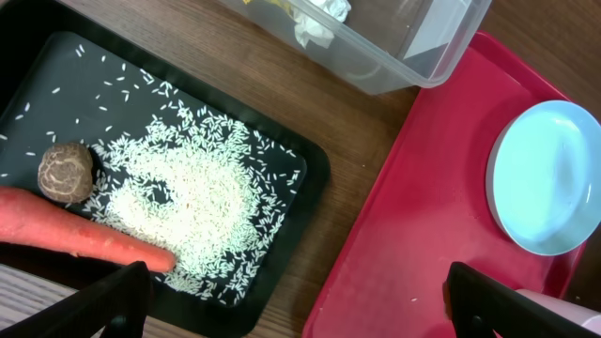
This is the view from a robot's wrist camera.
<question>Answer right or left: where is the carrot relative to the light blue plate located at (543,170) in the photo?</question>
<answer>left</answer>
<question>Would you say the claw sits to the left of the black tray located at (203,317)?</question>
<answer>no</answer>
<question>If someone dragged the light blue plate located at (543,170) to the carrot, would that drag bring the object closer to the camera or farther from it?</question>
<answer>closer</answer>
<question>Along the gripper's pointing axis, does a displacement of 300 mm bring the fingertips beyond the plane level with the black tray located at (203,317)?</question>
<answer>yes</answer>
